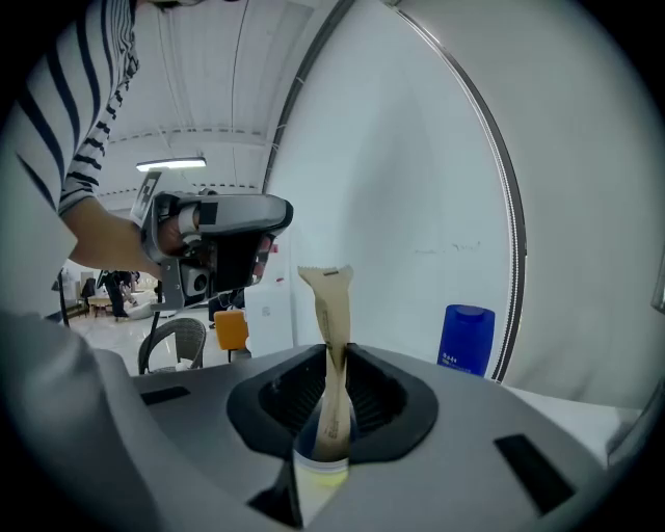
Pixel column 366, row 295 and the tube at column 336, row 342: which is further from the camera? Pixel column 366, row 295.
depth check: pixel column 262, row 247 beyond pixel column 415, row 197? Reply YES or NO. NO.
Going by depth from the camera, is pixel column 319, row 291 the nearer one relative to pixel column 452, row 328? Reply YES or NO. YES.
Pixel column 398, row 125 — depth (inches)? 10.4 inches.
Could you estimate how far pixel column 280, row 167 is from the camera (inches)? 61.5 inches.
How far apart are the tube at column 336, row 342 and pixel column 262, row 247 in real space, point to point (inches)? 4.7 inches.
